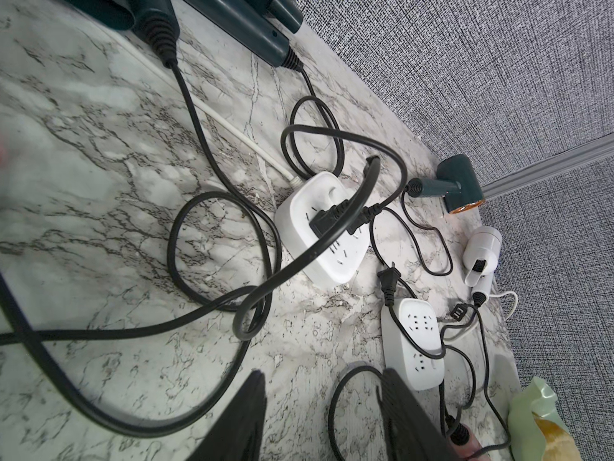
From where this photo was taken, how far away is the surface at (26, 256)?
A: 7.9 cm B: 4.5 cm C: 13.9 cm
C: 13.9 cm
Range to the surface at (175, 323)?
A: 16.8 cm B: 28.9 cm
A: 16.8 cm
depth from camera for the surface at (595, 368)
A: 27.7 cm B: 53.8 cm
B: 53.8 cm
